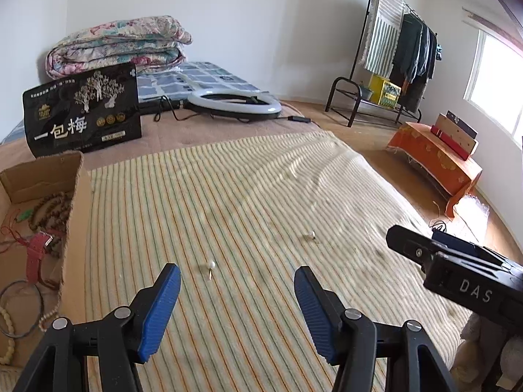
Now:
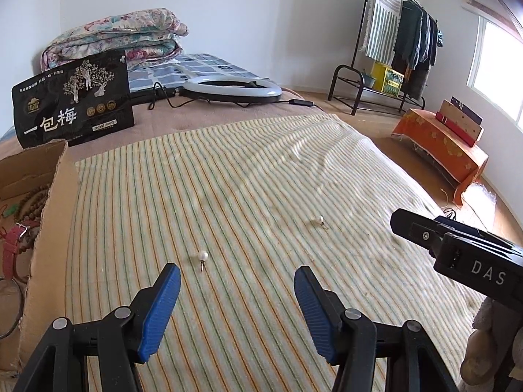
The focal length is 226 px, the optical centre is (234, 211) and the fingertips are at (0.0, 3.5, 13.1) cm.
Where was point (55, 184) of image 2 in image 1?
[76, 197]
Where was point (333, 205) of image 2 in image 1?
[324, 222]
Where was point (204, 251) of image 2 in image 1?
[211, 260]
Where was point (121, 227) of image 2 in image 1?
[136, 237]
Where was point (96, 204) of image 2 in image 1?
[111, 214]
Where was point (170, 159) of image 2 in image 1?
[178, 174]
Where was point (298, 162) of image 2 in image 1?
[294, 181]
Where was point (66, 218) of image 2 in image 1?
[83, 227]
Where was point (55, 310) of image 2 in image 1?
[77, 313]
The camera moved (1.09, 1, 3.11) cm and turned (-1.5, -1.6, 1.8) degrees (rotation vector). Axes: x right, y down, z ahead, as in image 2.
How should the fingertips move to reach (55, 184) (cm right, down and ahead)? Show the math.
In image 1: (76, 197)
Lens distortion: too large to triangulate
Depth ≈ 15.7 cm
Right of the camera ≈ -16.4 cm
Down from the camera ≈ -2.4 cm
Offset = (right, down, depth) − fingertips = (-16.4, -2.4, 15.7) − (0.0, 3.5, 13.1) = (-16.4, -5.9, 2.6) cm
Would the fingertips close on that exact spot? no
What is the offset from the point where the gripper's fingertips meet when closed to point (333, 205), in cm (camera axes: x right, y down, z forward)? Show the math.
In image 1: (324, 222)
Lens distortion: small
Corrected for the turn = (324, 222) rotated by (1.5, 1.6, -1.8) degrees = (332, 213)
Disparity in y = 213 − 205 = 8 px, too small to triangulate
Depth ≈ 25.4 cm
Right of the camera ≈ 11.8 cm
Down from the camera ≈ -0.7 cm
Offset = (right, down, depth) − fingertips = (11.8, -0.7, 25.4) − (0.0, 3.5, 13.1) = (11.8, -4.2, 12.3) cm
Would the fingertips close on that exact spot? no
